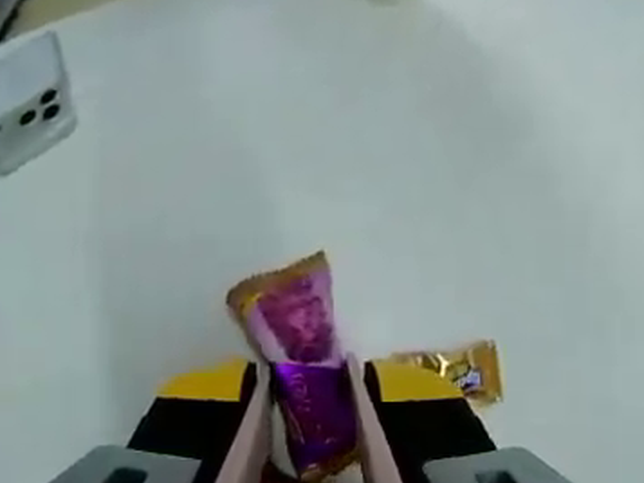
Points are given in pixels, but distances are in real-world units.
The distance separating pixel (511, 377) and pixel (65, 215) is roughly 23.0 cm.
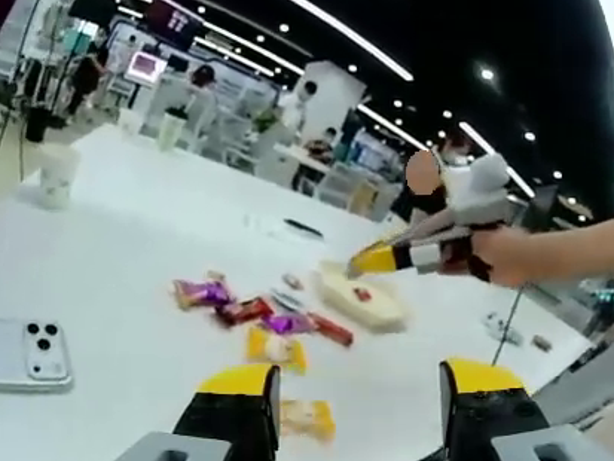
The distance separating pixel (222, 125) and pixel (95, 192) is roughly 246.4 cm.
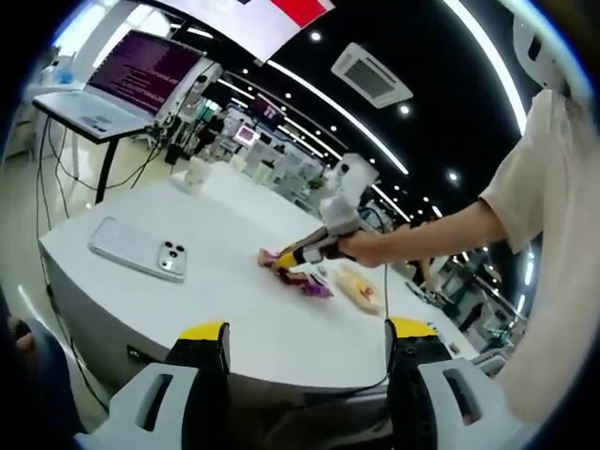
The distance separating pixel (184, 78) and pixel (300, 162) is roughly 514.6 cm.
